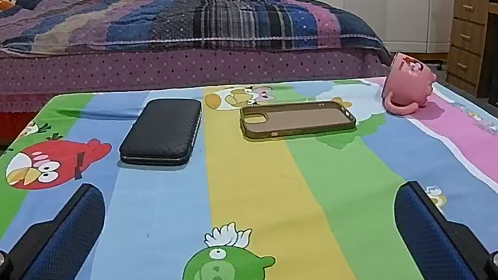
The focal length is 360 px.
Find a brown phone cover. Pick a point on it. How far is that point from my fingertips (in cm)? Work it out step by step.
Where the fingertips would meet: pixel (246, 180), depth: about 13.1 cm
Brown phone cover: pixel (312, 117), depth: about 48.1 cm
Forward = object depth - fingertip depth = 48.1 - 13.1 = 35.0 cm
Right of the fingertips: about 8.9 cm
Down from the fingertips: about 0.6 cm
Straight-line distance = sqrt(forward^2 + right^2 + down^2) = sqrt(35.0^2 + 8.9^2 + 0.6^2) = 36.1 cm
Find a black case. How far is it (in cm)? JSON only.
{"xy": [162, 135], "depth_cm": 41.1}
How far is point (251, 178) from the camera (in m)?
0.353
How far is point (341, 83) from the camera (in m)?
0.620
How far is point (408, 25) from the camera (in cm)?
271.5
